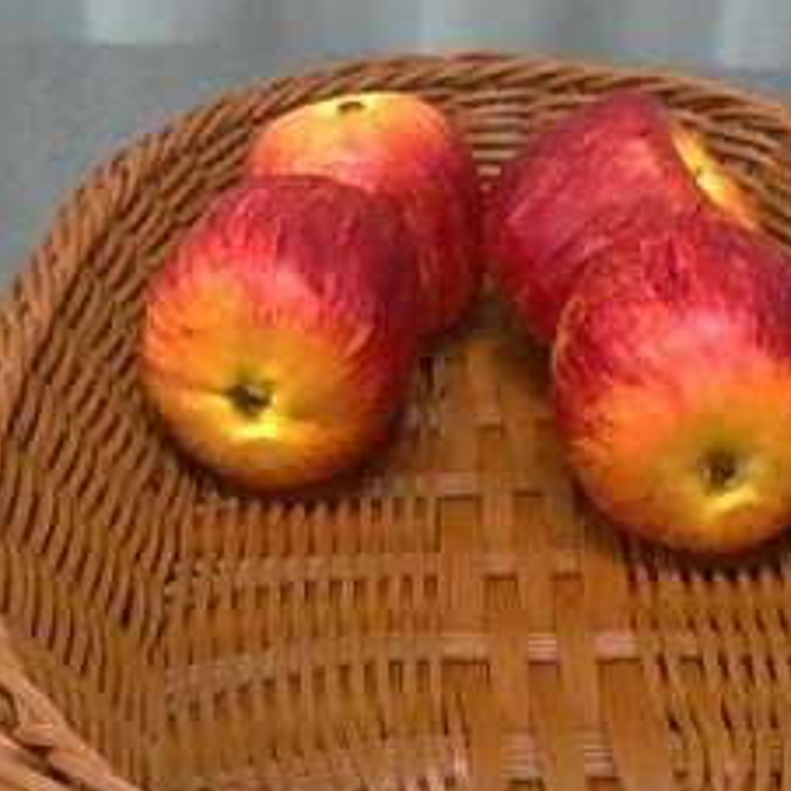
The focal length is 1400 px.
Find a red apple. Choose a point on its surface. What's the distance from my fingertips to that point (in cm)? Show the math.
Where the fingertips would meet: pixel (509, 617), depth ≈ 10.2 cm
Red apple: pixel (285, 302), depth ≈ 30.0 cm
Ahead = object depth - fingertip depth = 30.0 - 10.2 = 19.8 cm
Right of the fingertips ≈ -3.1 cm
Down from the fingertips ≈ -2.6 cm
Total distance = √(ahead² + right² + down²) = √(19.8² + (-3.1)² + (-2.6)²) = 20.2 cm
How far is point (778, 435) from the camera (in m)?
0.286
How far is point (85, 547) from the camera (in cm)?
28.0
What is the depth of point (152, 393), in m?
0.317
